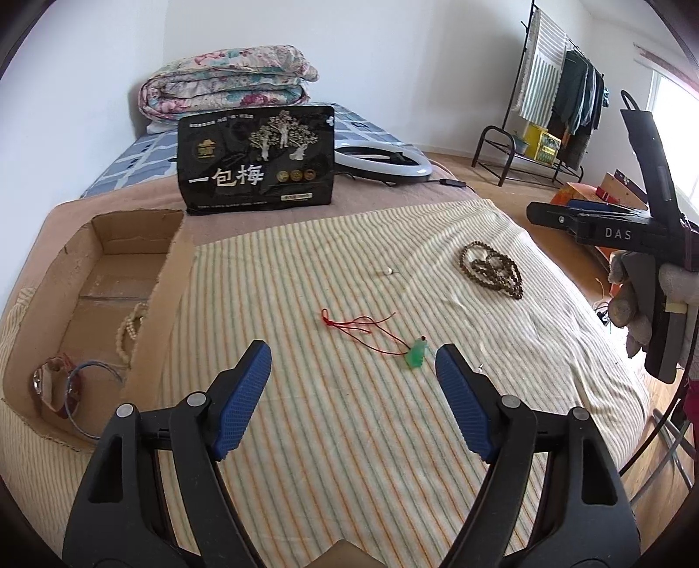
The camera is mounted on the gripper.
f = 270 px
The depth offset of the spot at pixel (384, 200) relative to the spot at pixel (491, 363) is 21.0 centimetres.
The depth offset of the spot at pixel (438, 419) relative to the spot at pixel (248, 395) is 10.9 centimetres.
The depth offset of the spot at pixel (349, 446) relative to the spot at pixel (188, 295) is -7.6 centimetres.
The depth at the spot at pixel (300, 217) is 37.8 centimetres.
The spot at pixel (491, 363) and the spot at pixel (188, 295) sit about 32.3 centimetres from each other.
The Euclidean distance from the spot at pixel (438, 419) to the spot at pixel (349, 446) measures 7.7 centimetres.
